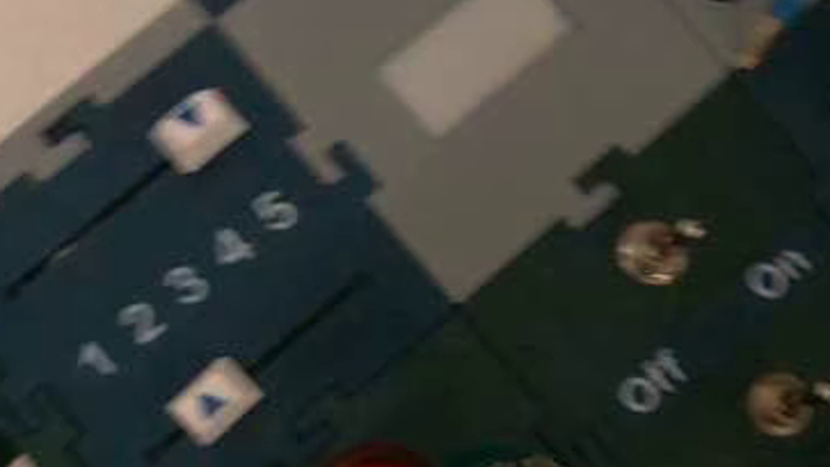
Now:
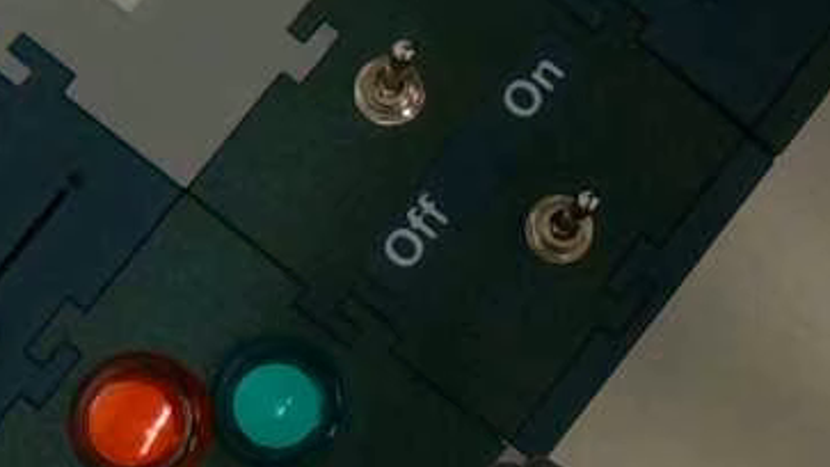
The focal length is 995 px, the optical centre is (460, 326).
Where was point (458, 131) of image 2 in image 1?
[705, 299]
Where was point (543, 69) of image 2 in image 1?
[791, 259]
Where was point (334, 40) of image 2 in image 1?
[616, 199]
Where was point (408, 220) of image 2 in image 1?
[647, 371]
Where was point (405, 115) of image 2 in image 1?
[664, 277]
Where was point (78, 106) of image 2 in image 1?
[377, 213]
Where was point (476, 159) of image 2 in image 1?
[718, 327]
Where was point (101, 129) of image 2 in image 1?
[394, 238]
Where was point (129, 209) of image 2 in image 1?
[404, 314]
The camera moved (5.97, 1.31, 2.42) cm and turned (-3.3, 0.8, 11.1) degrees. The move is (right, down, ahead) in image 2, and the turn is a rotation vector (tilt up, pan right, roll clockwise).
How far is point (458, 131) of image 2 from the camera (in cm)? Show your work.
Same point in image 1: (705, 299)
Lens distortion: small
Without the rotation = (705, 299) rotated by (3.3, -0.8, -11.1) degrees = (676, 197)
Disparity in x = 676 − 458 = 218 px
Pixels from centre = 676 − 460 = 216 px
Depth = (focal length × move right − pixels from centre × move ahead) ÷ disparity = (995 × 5.97 − 216 × 2.42) ÷ 218 = (5940.15 − 522.72) ÷ 218 = 5417.43 ÷ 218 = 24.9 cm
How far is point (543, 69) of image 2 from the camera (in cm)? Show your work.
Same point in image 1: (791, 259)
Lens distortion: small
Without the rotation = (791, 259) rotated by (3.3, -0.8, -11.1) degrees = (753, 140)
Disparity in x = 753 − 543 = 210 px
Pixels from centre = 753 − 460 = 293 px
Depth = (focal length × move right − pixels from centre × move ahead) ÷ disparity = (995 × 5.97 − 293 × 2.42) ÷ 210 = (5940.15 − 709.06) ÷ 210 = 5231.09 ÷ 210 = 24.9 cm
